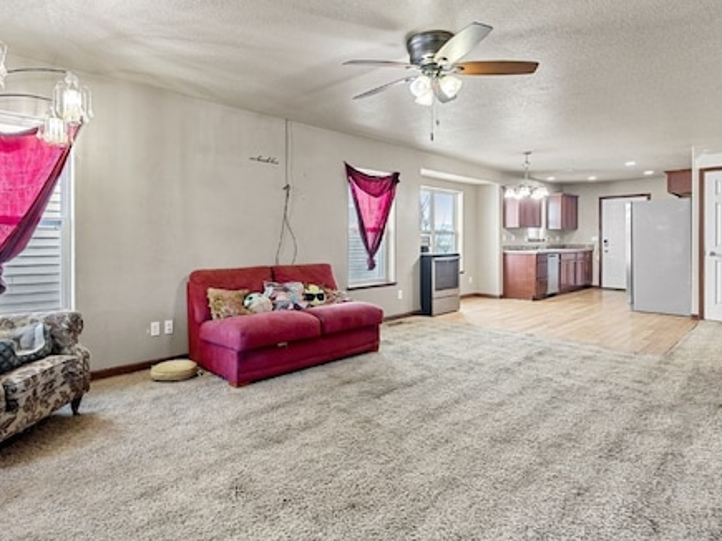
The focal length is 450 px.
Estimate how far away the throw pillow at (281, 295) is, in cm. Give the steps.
Opposite edges: (263, 294), (304, 294)
Actual size ≈ 38.0 cm
Size in pixels = 304 - 263 = 41 px
Depth = focal length * actual size / size in pixels = 450 * 38.0 / 41 = 417.1 cm
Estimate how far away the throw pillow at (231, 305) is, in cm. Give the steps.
Opposite edges: (206, 292), (250, 292)
Actual size ≈ 38.7 cm
Size in pixels = 250 - 206 = 44 px
Depth = focal length * actual size / size in pixels = 450 * 38.7 / 44 = 395.8 cm
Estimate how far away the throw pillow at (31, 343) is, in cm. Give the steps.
Opposite edges: (34, 322), (34, 361)
Actual size ≈ 23.7 cm
Size in pixels = 361 - 322 = 39 px
Depth = focal length * actual size / size in pixels = 450 * 23.7 / 39 = 273.5 cm
